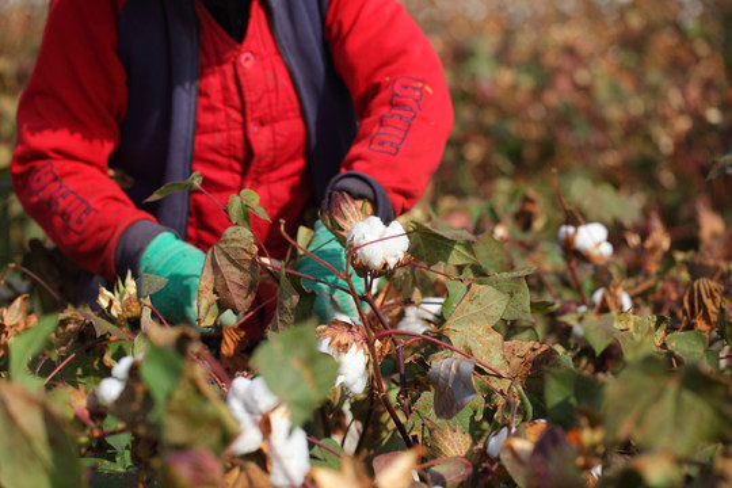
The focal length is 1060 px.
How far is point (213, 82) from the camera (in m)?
1.62
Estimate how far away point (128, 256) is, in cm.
150.6
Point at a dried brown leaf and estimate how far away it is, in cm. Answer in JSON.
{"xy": [235, 269], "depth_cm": 127.1}
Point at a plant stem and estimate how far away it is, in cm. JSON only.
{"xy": [445, 346], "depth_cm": 120.5}
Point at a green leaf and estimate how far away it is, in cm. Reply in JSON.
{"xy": [296, 370], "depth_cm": 97.0}
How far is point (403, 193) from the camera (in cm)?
153.2
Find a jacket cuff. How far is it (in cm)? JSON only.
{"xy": [362, 191], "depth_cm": 144.3}
